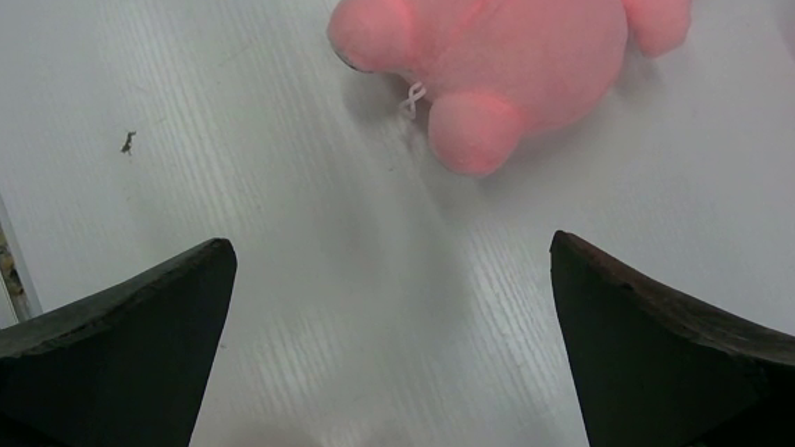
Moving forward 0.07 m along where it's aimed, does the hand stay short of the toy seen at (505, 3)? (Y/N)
Y

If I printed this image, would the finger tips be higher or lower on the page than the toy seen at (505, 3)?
In the image, the finger tips appear lower than the toy seen at (505, 3).

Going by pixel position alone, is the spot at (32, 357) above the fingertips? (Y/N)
N.

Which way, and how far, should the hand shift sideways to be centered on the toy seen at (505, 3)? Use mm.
43 mm right or so.

